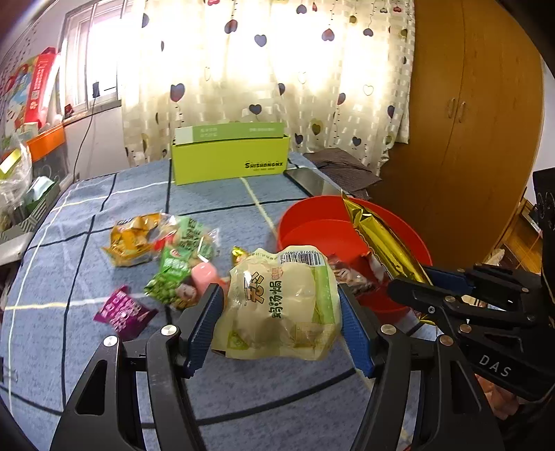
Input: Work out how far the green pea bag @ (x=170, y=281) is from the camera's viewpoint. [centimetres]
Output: roughly 19.4 centimetres
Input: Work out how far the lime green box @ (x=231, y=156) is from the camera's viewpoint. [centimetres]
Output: roughly 43.6 centimetres
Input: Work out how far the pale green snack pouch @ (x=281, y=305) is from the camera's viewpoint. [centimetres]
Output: roughly 9.7 centimetres
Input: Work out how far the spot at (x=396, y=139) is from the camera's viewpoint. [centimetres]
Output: roughly 85.6 centimetres
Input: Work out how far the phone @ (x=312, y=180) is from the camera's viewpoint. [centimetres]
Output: roughly 47.6 centimetres
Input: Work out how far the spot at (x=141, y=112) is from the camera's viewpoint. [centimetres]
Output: roughly 48.6 centimetres
